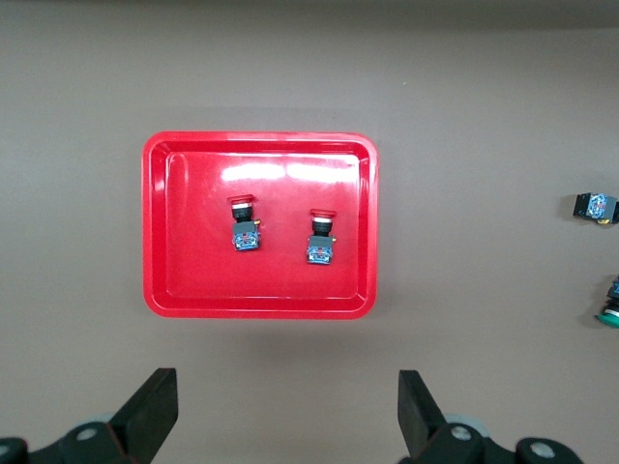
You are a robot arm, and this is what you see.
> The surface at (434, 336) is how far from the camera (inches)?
22.3 in
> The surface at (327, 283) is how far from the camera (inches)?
22.0 in
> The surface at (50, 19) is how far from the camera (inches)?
21.2 in
